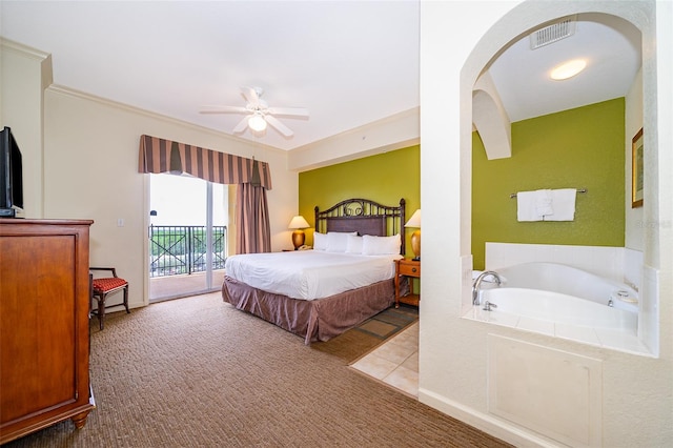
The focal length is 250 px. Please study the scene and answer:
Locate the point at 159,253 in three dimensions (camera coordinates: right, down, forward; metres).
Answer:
(-3.66, 0.62, 5.21)

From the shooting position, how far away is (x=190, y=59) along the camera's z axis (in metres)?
2.46

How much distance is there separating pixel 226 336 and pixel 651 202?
315 centimetres

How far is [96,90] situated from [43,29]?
1.02m

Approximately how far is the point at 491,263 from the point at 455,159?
7.57ft

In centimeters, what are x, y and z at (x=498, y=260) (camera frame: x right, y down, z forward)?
(202, 45, 314)

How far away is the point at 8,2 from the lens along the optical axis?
187cm

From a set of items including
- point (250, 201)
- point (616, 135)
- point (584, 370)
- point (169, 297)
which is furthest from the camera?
point (250, 201)

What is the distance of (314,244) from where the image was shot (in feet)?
15.9

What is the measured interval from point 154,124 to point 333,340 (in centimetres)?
389

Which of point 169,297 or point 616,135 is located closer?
point 616,135

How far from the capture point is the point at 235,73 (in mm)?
2682

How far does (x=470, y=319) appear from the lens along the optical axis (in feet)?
4.68

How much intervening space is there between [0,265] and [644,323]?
2.87 metres

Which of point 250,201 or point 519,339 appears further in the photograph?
point 250,201

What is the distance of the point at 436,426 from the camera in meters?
1.41

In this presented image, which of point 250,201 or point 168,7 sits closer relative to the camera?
point 168,7

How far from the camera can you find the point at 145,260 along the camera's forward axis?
142 inches

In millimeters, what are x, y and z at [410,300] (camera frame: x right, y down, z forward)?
(1036, 1066, 3533)

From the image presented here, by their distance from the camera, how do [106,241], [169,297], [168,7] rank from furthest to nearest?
[169,297] → [106,241] → [168,7]

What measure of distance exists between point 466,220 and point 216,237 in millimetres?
4468

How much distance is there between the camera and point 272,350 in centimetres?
229

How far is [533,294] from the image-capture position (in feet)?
5.87
